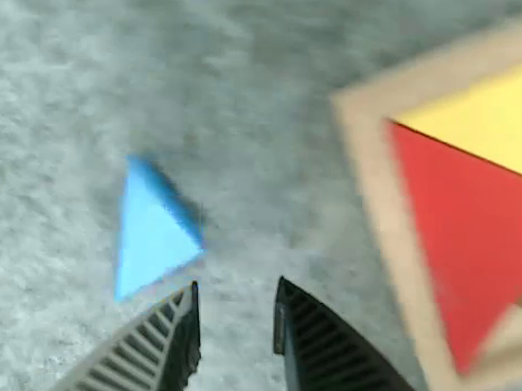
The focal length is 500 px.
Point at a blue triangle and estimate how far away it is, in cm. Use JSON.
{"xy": [151, 228], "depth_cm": 14.4}
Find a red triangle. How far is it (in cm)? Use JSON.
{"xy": [467, 231], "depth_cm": 15.0}
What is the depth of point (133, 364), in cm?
9.7
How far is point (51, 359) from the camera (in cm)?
17.9
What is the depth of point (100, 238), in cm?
15.7
